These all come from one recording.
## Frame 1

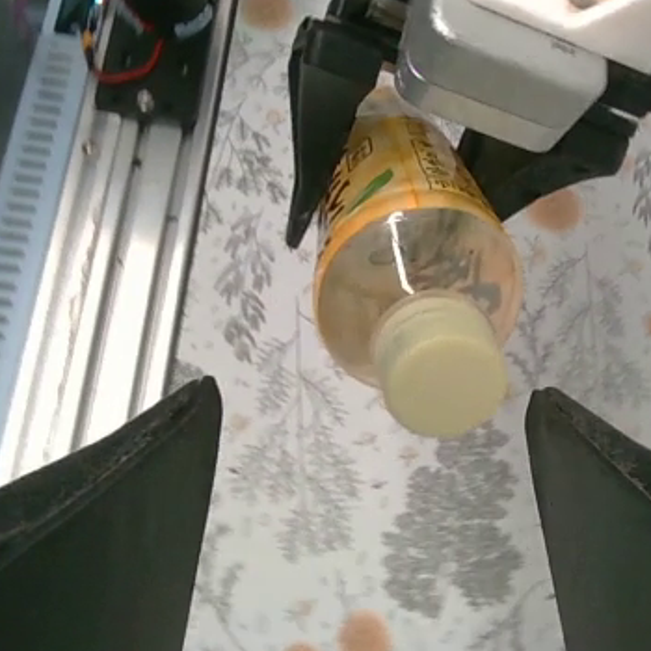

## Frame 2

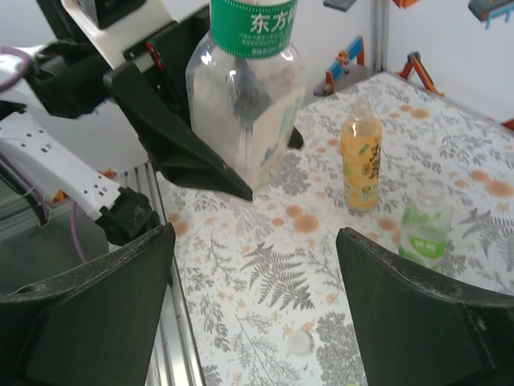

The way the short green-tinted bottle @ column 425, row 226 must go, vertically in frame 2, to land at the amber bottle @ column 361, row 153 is up.
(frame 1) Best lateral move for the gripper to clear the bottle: left.
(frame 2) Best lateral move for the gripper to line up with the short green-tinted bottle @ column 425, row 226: right.
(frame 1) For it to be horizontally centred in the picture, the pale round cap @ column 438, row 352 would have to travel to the left.
